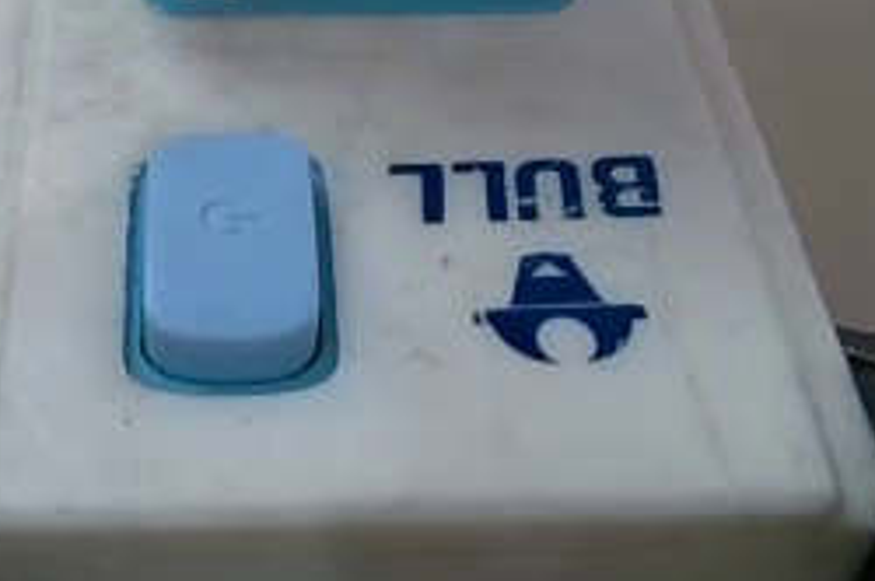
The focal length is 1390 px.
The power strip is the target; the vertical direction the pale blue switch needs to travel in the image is down.
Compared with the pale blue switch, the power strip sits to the right in the photo.
